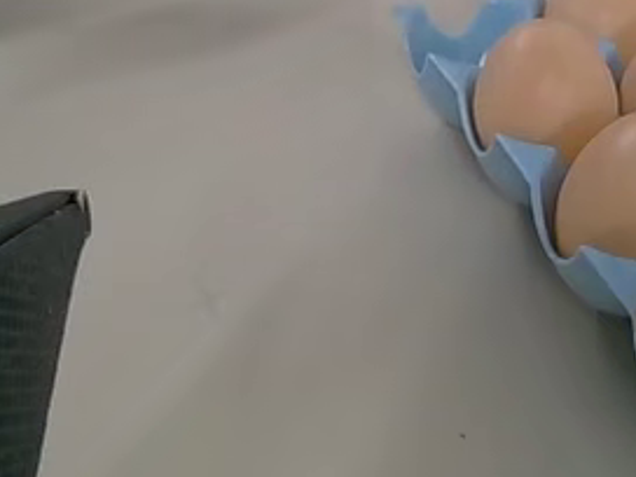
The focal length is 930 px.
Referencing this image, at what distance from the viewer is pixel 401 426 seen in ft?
0.697

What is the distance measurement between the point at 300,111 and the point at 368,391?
0.395 ft

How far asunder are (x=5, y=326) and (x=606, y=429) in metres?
0.167

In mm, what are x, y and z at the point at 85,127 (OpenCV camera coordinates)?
(-74, -36, 296)

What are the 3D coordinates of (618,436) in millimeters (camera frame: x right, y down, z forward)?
(69, 45, 214)

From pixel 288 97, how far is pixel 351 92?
2.2 centimetres

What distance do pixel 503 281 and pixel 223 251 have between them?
0.252ft

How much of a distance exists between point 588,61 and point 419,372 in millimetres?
99

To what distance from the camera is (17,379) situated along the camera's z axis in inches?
3.35

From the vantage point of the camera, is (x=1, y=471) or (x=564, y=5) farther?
(x=564, y=5)

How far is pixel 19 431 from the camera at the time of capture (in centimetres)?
8.5

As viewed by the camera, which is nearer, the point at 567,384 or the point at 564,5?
the point at 567,384

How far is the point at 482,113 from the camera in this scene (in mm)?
256

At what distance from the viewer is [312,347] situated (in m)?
0.230

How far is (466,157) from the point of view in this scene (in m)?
0.296

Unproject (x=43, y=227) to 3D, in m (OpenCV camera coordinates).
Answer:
(-0.027, -0.001, 0.093)

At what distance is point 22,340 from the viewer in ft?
0.281

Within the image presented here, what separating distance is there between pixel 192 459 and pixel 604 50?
0.175m

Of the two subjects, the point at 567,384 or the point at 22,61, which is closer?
the point at 567,384

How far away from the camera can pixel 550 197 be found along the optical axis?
0.237 meters

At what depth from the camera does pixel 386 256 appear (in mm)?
258

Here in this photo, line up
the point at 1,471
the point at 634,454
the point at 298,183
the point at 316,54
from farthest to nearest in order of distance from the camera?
the point at 316,54 > the point at 298,183 > the point at 634,454 > the point at 1,471

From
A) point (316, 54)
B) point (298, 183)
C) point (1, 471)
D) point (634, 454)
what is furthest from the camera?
point (316, 54)
